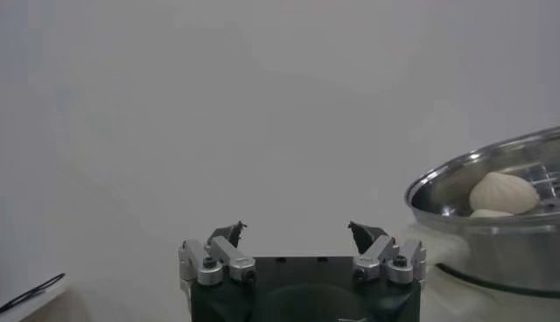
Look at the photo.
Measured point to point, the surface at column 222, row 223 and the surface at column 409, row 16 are 59.6 cm apart.
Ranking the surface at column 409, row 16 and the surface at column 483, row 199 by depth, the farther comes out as the surface at column 409, row 16.
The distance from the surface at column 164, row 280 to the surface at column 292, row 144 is 40.6 cm.
